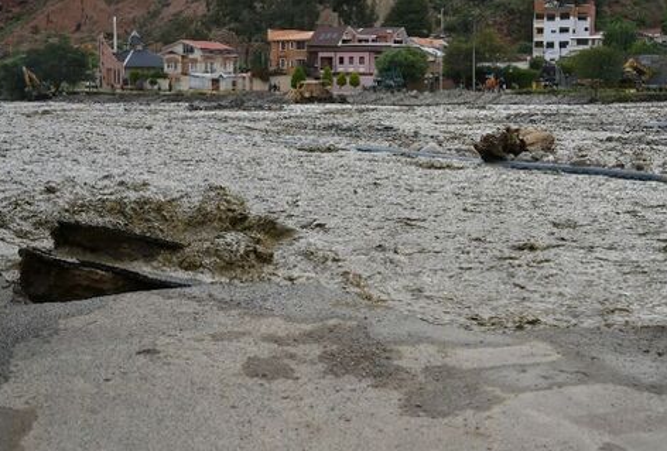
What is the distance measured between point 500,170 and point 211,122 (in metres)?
20.1

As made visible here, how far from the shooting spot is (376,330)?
5.09 m

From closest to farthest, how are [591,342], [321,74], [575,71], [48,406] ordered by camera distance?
[48,406]
[591,342]
[575,71]
[321,74]

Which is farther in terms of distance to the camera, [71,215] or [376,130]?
[376,130]

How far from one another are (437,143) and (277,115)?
18.5m

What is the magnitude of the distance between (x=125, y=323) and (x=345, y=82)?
6703 centimetres

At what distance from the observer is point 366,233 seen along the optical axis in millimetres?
8854

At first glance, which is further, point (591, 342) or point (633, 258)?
point (633, 258)

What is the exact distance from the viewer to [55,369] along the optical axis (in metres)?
4.48

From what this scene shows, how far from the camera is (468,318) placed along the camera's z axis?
551 centimetres

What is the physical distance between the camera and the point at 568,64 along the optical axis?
61009 millimetres

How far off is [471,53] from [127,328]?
201ft

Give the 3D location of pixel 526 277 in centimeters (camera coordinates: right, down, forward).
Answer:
(153, 41, 683)

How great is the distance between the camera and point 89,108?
5081 centimetres

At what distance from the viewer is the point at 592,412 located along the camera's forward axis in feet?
12.2

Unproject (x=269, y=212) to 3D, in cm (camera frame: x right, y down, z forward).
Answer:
(-75, -16, 1026)

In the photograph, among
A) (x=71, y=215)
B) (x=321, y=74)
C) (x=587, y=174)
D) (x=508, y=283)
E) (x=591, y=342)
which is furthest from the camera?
(x=321, y=74)

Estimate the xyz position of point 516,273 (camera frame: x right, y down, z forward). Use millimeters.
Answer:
(1484, 386, 6991)

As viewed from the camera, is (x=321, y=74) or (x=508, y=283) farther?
(x=321, y=74)

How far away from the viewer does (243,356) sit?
4.58 metres

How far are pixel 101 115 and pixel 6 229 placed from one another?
32828 millimetres

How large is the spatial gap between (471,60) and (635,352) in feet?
202

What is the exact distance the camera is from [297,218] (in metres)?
9.91
